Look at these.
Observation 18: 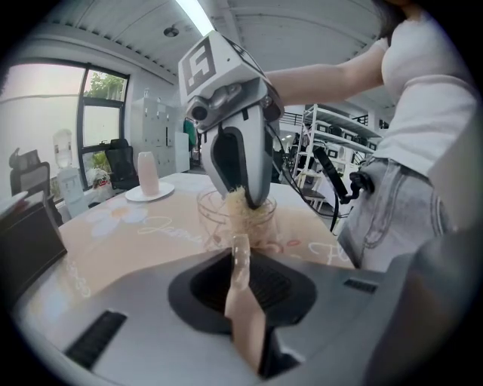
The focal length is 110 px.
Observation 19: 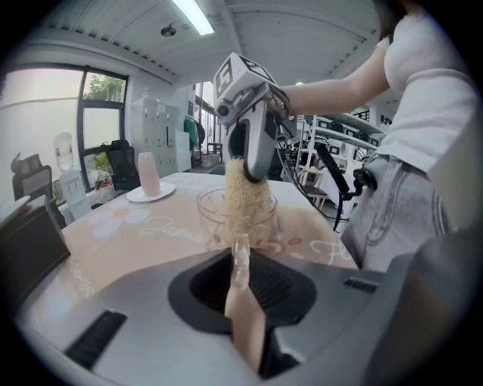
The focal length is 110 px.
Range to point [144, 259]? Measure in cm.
11.8
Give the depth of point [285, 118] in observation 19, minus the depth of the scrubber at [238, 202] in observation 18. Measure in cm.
4.8
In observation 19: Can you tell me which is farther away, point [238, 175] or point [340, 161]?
point [340, 161]
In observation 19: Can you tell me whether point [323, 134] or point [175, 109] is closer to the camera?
point [323, 134]
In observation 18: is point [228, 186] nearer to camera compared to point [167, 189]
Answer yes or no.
yes
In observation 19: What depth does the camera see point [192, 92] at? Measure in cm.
272.3
